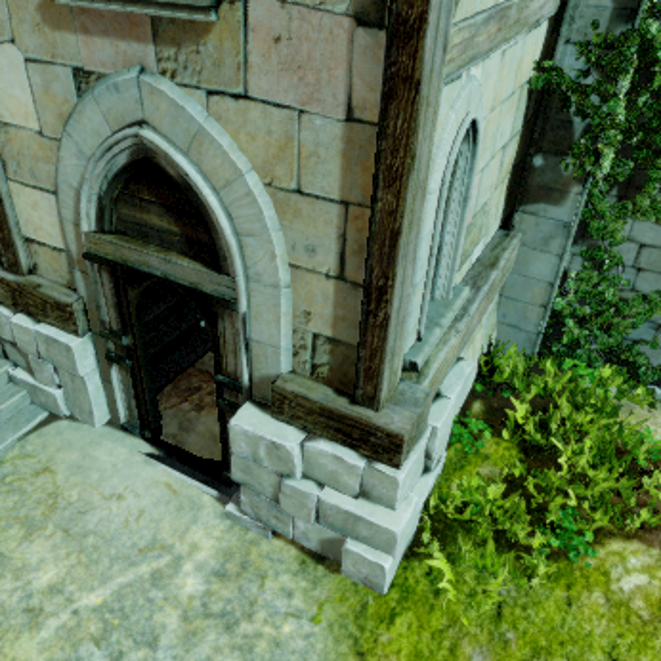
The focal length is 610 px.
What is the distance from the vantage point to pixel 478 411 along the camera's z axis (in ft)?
24.6

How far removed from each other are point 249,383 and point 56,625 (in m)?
2.81

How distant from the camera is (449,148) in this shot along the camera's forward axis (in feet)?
15.5

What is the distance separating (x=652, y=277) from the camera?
25.9 ft

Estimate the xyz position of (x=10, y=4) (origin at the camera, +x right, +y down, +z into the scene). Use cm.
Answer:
(-259, -263, 481)

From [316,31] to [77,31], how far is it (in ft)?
6.89

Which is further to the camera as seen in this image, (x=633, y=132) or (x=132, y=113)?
(x=633, y=132)

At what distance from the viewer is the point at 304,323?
5.07m

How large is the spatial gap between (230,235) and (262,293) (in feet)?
1.79

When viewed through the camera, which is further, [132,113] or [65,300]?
[65,300]

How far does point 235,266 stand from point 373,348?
1291mm

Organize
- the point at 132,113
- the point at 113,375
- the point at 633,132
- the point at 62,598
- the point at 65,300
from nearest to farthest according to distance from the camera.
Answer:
the point at 132,113 → the point at 62,598 → the point at 65,300 → the point at 113,375 → the point at 633,132

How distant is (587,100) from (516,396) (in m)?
3.46

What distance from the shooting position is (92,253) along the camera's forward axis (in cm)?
570

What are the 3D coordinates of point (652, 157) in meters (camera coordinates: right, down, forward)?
(3.65, -1.97, 7.28)

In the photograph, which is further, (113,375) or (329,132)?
(113,375)

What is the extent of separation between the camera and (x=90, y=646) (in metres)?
5.24

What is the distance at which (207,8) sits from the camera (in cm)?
394

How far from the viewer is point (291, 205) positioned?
14.9 feet

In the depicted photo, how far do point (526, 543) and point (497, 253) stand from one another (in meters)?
3.30

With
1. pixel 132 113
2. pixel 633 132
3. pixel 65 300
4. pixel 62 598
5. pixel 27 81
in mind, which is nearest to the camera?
pixel 132 113

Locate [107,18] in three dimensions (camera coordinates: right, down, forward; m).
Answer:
(-1.65, -2.30, 4.44)

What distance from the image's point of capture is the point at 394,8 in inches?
135
